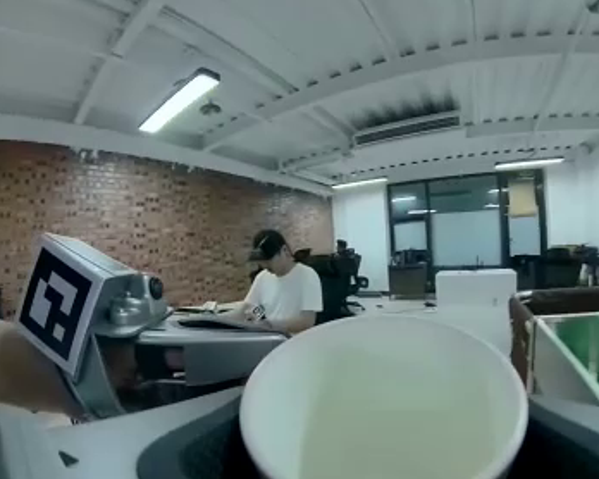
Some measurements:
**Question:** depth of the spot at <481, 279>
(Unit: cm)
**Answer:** About 377.4 centimetres.

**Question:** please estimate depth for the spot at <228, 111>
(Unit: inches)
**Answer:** The depth is 125.2 inches.

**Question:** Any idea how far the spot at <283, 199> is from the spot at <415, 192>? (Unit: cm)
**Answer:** It's about 258.9 centimetres.

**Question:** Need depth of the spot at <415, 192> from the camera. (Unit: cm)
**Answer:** Close to 477.8 centimetres.

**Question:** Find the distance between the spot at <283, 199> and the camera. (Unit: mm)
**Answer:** Approximately 5075 millimetres.

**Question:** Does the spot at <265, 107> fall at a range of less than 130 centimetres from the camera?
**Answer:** No.

